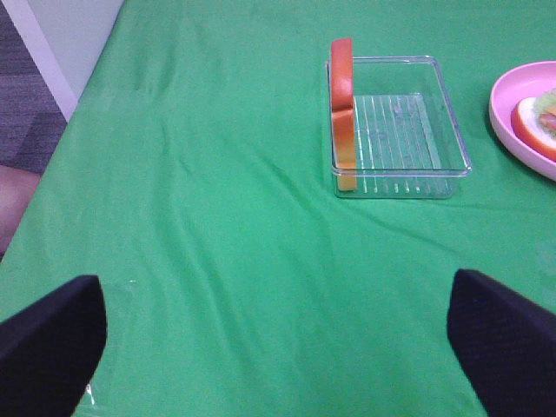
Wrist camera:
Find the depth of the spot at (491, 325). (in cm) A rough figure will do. 10
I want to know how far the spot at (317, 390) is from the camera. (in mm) 336
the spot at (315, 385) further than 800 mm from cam no
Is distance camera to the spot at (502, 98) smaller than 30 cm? no
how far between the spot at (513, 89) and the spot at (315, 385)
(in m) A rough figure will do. 0.44
